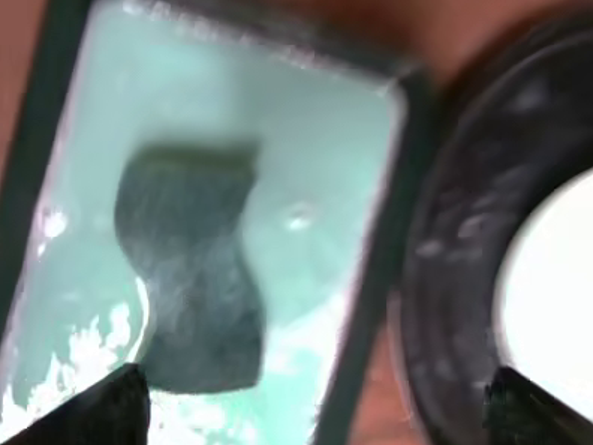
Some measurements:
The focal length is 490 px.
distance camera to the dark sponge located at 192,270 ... 10.3 inches
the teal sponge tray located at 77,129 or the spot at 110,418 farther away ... the teal sponge tray located at 77,129
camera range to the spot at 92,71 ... 9.7 inches
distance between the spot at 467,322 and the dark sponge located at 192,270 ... 6.7 inches
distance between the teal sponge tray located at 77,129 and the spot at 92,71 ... 1.2 inches
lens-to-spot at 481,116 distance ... 11.3 inches
